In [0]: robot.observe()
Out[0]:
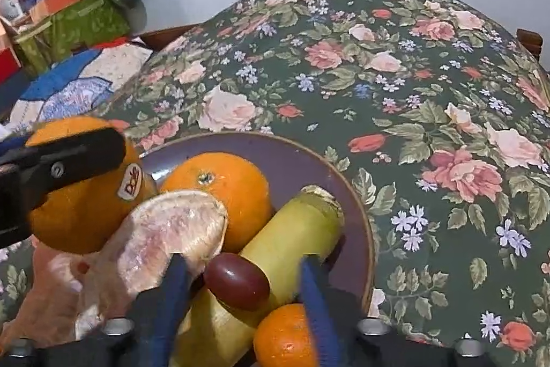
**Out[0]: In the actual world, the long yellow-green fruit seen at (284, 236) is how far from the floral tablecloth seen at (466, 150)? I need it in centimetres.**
17.0

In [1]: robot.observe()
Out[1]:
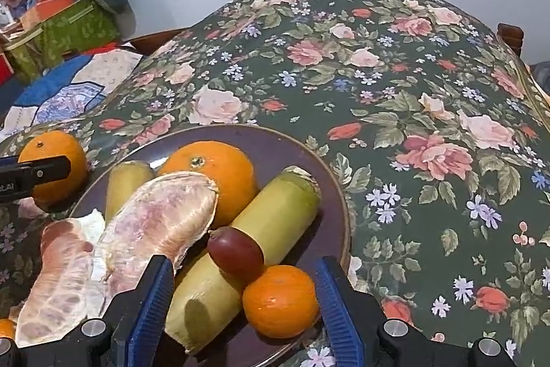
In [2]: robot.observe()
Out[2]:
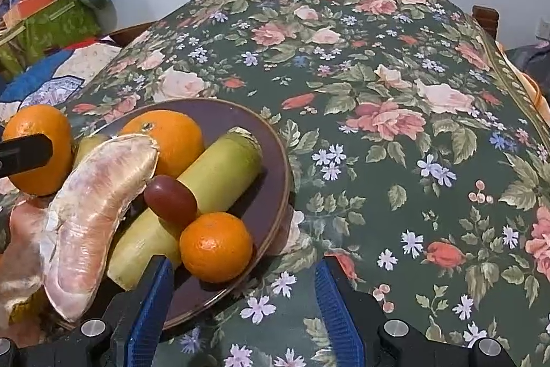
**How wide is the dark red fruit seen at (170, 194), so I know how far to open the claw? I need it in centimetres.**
2.6

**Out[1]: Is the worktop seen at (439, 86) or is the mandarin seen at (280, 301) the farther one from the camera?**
worktop

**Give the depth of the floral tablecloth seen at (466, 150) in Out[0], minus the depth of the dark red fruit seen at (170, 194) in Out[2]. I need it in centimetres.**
6.2

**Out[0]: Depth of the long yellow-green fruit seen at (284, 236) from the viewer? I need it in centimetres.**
14.8

